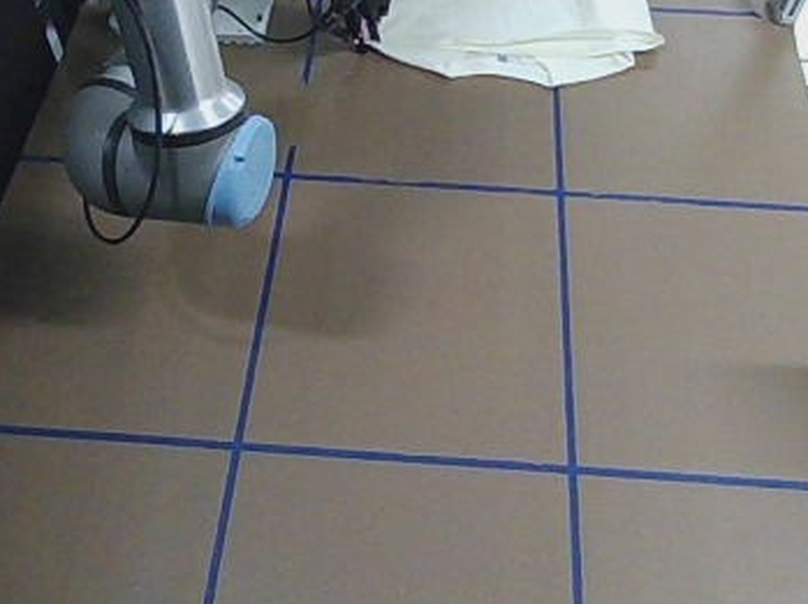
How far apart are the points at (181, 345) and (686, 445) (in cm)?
63.5
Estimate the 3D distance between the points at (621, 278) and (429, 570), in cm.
45.7
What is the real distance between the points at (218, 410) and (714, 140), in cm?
81.9
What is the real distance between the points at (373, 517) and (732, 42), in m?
0.959
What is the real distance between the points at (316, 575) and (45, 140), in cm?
75.3
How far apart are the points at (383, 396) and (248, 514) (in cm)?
20.8
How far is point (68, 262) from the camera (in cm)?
116.6
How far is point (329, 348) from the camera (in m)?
1.094
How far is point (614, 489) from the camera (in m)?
0.992
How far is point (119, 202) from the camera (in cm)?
87.0
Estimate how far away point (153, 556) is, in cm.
95.1
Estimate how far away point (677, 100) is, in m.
1.344
